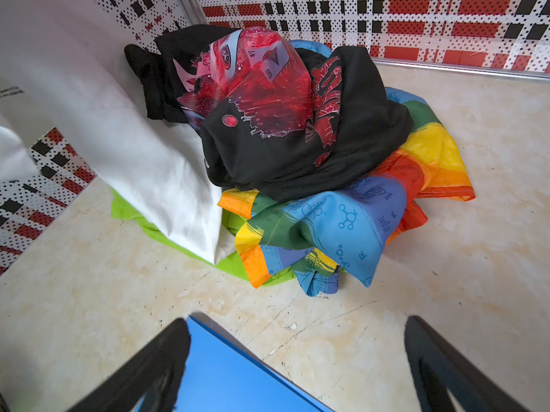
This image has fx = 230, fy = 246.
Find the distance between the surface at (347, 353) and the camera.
238 mm
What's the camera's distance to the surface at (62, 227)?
471 mm
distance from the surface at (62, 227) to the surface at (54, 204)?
115 mm
